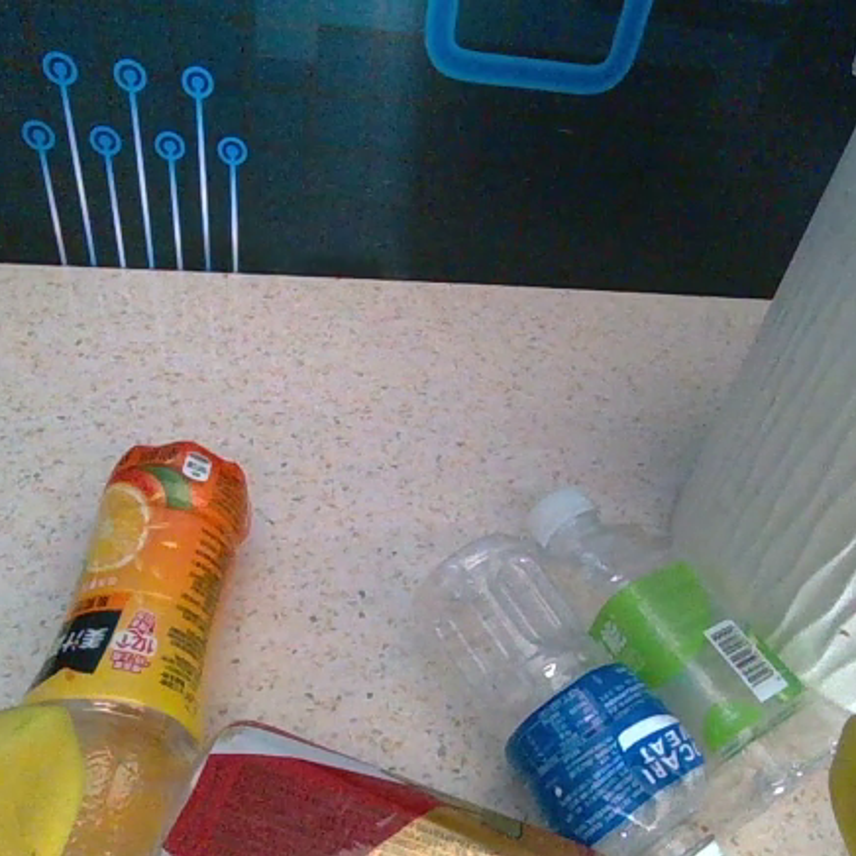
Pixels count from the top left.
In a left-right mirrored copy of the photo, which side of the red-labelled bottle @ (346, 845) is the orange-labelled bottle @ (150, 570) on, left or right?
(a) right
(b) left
(a) right
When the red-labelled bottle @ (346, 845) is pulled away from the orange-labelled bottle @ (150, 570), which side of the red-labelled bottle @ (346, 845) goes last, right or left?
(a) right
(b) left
(b) left
